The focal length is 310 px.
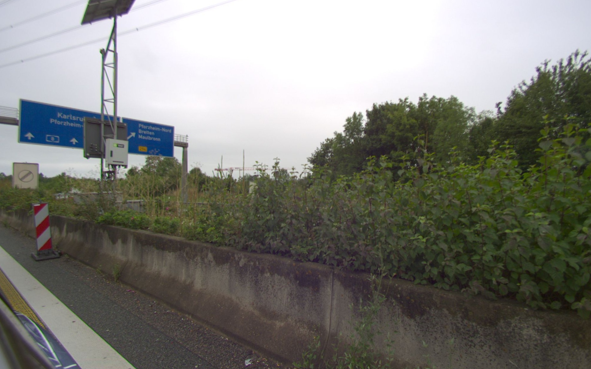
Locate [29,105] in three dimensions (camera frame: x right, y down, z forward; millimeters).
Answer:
(-26700, -7703, 31156)

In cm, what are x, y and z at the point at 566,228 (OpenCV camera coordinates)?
(160, 25, 186)

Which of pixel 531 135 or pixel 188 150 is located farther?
pixel 188 150

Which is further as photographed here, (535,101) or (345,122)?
(345,122)

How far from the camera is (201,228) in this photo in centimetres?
541

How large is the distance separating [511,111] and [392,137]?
33.7 feet

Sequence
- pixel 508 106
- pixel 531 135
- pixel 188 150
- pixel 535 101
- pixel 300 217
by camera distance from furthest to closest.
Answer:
pixel 188 150 > pixel 508 106 > pixel 531 135 > pixel 535 101 > pixel 300 217

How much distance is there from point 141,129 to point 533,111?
4030 centimetres

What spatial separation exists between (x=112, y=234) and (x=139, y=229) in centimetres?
62

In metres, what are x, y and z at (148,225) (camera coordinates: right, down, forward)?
(-2.65, 0.73, 5.62)

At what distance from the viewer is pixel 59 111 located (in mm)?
33058

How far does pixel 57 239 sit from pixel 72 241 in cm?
84

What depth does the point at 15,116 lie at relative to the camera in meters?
30.5

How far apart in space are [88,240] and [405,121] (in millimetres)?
29269

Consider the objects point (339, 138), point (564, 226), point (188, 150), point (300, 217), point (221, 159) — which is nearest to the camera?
point (564, 226)

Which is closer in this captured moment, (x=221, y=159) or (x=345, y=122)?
(x=221, y=159)

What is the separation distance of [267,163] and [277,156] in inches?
8.0

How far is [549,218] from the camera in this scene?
70.7 inches

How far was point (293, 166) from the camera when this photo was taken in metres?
3.53

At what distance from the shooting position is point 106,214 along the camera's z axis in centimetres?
628

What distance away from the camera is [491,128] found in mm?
26556

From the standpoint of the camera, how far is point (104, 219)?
19.3 ft

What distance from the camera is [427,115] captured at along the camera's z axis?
30.9 m
